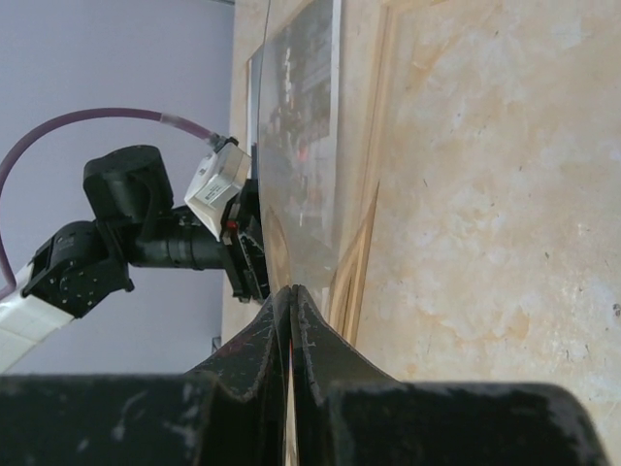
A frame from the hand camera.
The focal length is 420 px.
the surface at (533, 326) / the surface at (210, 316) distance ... 78.5cm
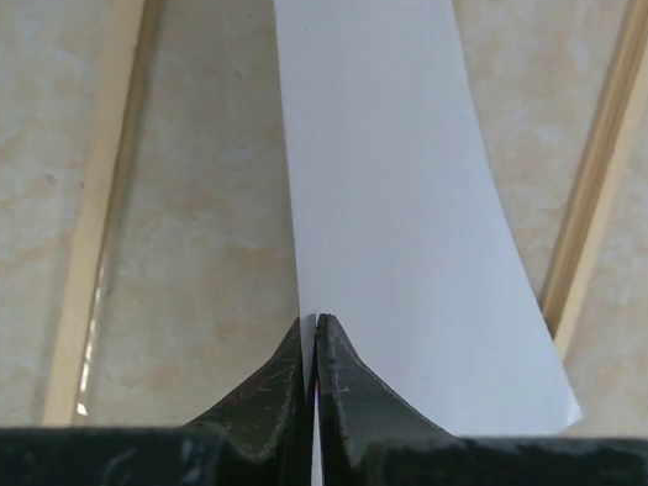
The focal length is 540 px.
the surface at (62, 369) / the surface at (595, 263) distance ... 37.5cm
